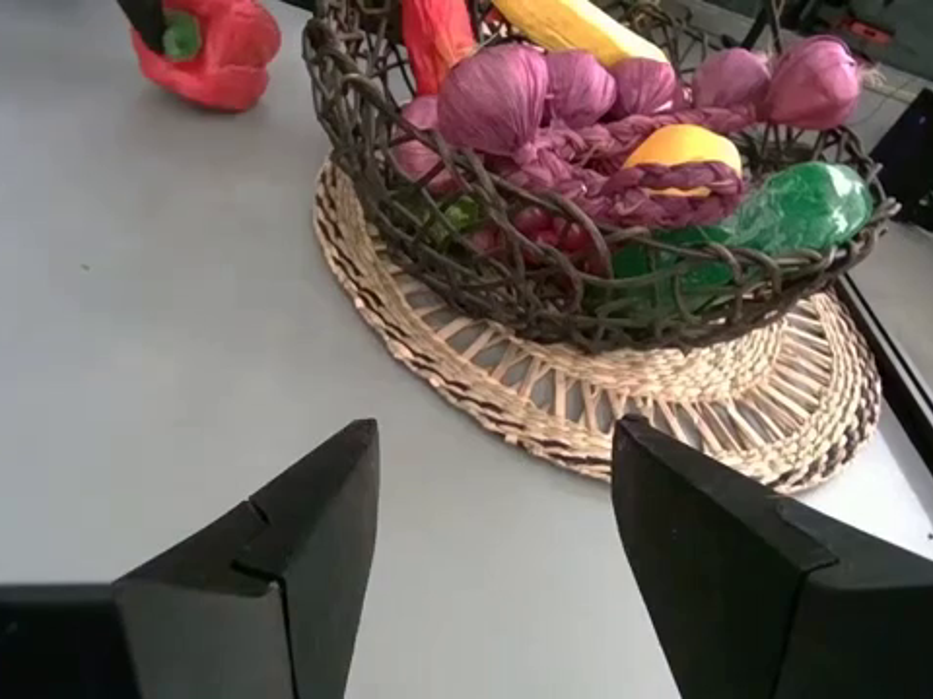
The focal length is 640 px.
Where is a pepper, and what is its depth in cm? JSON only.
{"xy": [222, 32], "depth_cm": 36.2}
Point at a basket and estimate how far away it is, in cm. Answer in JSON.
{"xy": [554, 298], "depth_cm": 26.2}
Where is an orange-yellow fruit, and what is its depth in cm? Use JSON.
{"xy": [679, 144], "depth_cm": 28.7}
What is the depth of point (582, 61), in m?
0.343
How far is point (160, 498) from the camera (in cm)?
22.3
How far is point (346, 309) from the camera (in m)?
0.314
